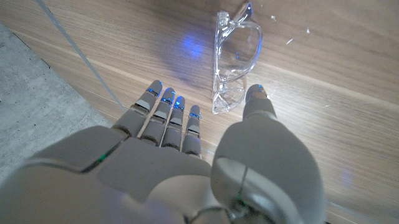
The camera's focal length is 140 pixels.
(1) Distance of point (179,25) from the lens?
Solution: Around 0.155m
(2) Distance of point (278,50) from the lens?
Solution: Around 0.136m
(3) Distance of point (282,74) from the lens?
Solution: Around 0.153m
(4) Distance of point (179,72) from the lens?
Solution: Around 0.216m
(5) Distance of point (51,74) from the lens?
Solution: Around 0.437m
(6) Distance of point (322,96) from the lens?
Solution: Around 0.155m
